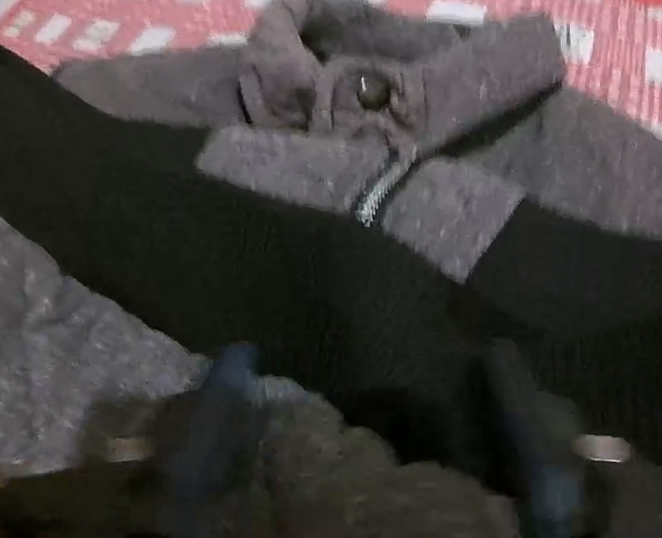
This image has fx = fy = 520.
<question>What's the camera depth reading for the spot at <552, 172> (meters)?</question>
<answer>approximately 0.220 metres</answer>
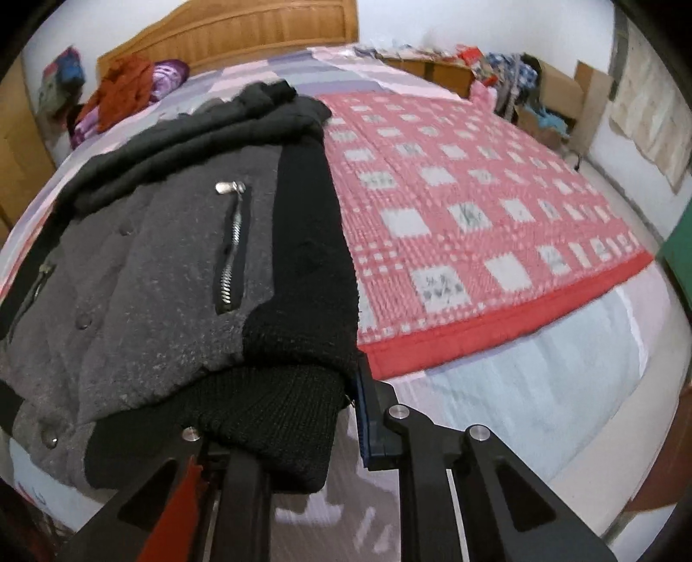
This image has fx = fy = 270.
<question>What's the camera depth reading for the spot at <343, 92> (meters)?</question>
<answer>approximately 0.582 metres</answer>
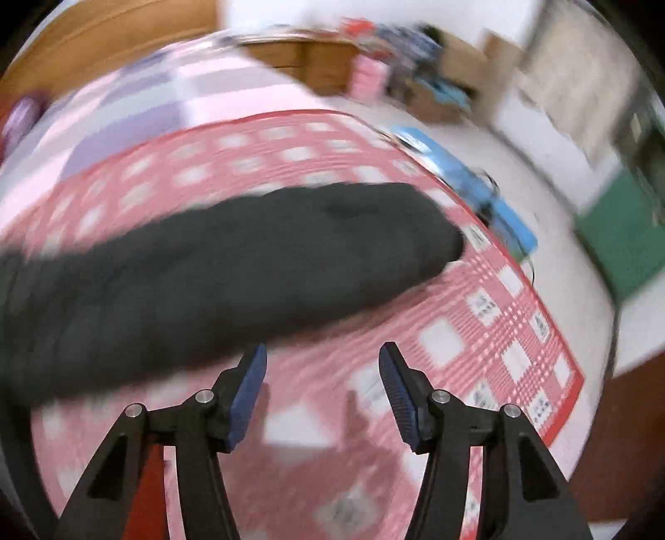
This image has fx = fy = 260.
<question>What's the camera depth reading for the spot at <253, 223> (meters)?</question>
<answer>approximately 0.191 metres</answer>
